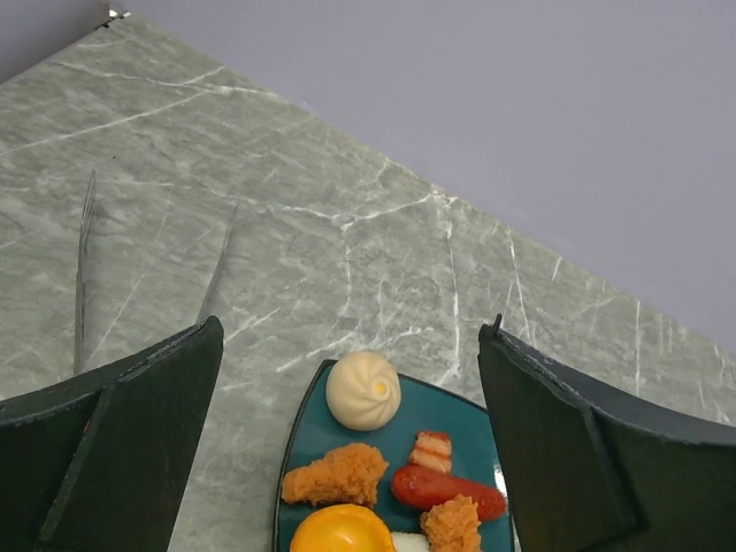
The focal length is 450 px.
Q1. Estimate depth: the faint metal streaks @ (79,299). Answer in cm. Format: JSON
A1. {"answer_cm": 31.6}

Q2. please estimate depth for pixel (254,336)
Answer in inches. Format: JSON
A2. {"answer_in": 14.2}

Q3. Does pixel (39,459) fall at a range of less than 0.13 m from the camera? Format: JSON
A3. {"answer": true}

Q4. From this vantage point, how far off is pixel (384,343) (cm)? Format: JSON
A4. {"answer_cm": 41.4}

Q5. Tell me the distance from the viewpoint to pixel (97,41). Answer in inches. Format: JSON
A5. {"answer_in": 18.3}

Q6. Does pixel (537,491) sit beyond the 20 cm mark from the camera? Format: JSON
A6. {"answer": false}

